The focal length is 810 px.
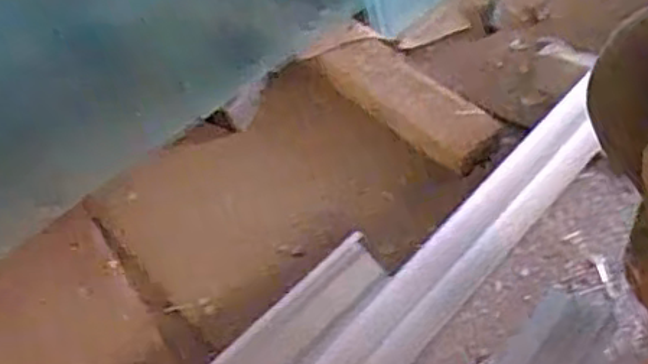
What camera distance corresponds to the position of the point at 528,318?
0.82 meters

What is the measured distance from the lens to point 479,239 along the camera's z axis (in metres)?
0.84

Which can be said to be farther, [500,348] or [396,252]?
[396,252]

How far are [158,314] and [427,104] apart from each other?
0.39 meters

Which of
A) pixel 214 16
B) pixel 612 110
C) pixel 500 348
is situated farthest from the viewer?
pixel 214 16

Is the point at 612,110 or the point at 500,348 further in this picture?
the point at 500,348

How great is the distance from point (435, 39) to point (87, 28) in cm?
45.3

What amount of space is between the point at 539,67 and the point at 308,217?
35.6 centimetres

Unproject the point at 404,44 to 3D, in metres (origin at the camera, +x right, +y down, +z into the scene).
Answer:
(0.106, -0.181, 1.065)

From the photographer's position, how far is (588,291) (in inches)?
32.74

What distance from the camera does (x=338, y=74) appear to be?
3.306 feet

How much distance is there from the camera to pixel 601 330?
0.81m

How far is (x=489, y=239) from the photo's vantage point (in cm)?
84.4

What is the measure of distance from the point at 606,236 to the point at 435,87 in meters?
0.28

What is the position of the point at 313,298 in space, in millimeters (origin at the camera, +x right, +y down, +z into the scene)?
(-9, 117, 829)

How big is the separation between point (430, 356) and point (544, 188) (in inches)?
8.89

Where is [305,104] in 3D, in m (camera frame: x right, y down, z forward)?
(-0.020, -0.091, 0.972)

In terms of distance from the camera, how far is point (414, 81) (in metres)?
1.01

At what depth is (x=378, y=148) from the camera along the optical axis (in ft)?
3.11

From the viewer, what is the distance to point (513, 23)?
42.60 inches

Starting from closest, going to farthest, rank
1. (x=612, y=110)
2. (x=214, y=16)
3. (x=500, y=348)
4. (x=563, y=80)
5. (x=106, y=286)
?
(x=612, y=110)
(x=500, y=348)
(x=106, y=286)
(x=563, y=80)
(x=214, y=16)

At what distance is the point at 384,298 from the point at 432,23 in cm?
43.5

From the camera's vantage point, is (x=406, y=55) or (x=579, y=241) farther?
(x=406, y=55)
